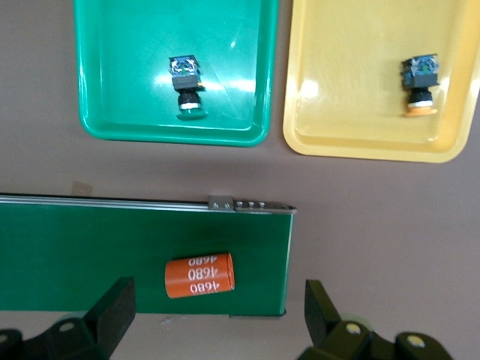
The longest measurement of the orange cylinder is around 8.7 cm.
The real-world width of the orange cylinder is close to 4.8 cm.
The distance between the lens and the orange cylinder is 36.3 cm.
